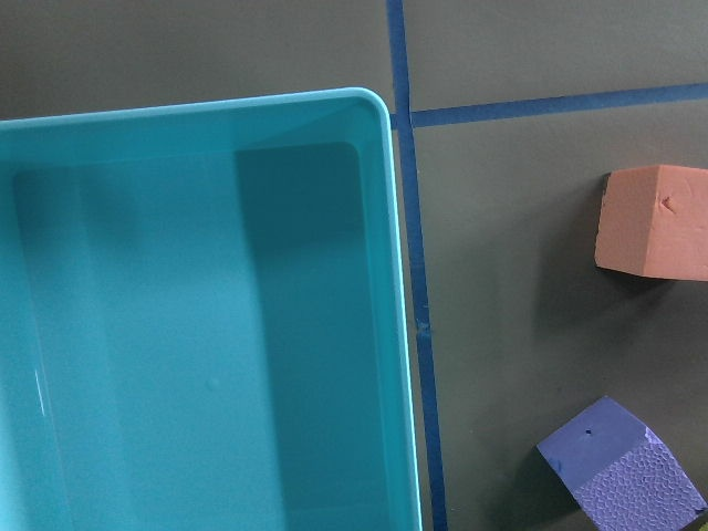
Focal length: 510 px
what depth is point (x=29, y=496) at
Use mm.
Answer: Looks like 333mm.
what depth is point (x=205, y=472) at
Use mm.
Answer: Looks like 348mm.
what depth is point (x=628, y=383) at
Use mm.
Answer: Looks like 349mm.
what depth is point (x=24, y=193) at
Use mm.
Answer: Looks like 321mm.
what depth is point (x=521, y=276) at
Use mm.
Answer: Looks like 337mm.
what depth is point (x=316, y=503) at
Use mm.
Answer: Looks like 354mm.
